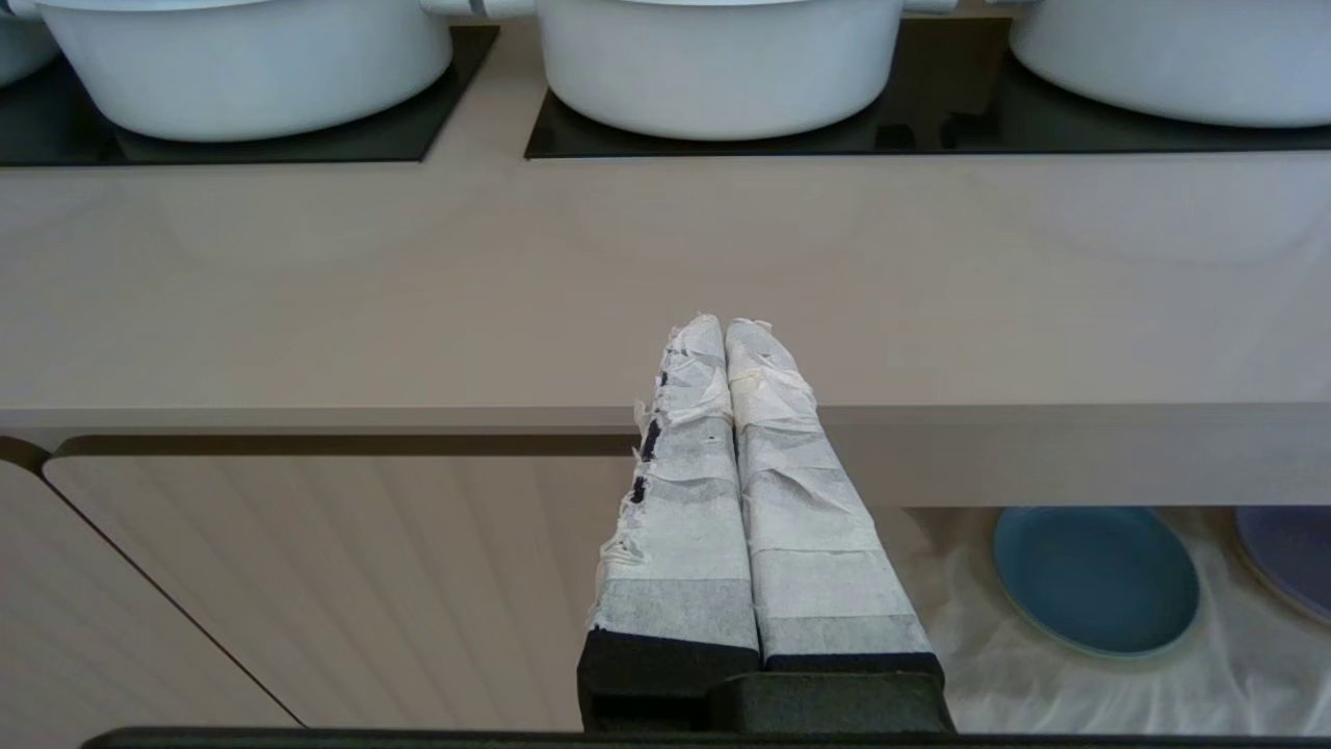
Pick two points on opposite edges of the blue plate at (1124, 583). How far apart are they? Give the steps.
Actual span ≈ 19.2 cm
Edge pixels: (1000, 583), (1199, 583)
Span in pixels = 1199 - 1000 = 199 px
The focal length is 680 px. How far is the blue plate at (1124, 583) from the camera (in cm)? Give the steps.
Distance from the camera = focal length * actual span / span in pixels = 680 * 19.2 / 199 = 65.6 cm
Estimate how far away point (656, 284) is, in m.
0.402
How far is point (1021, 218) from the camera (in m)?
0.454
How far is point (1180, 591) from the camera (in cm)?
68.0
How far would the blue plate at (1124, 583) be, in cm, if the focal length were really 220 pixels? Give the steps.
Distance from the camera = focal length * actual span / span in pixels = 220 * 19.2 / 199 = 21.2 cm
